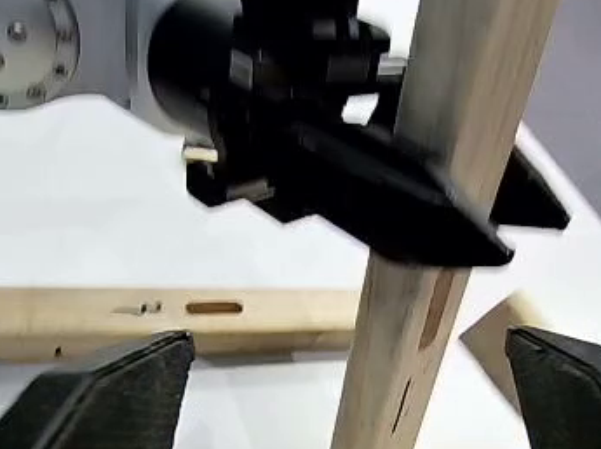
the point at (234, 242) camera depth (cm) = 37
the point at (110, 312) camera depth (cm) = 28
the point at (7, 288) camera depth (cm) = 27
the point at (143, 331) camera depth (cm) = 27
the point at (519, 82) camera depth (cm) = 14
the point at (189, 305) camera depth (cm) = 29
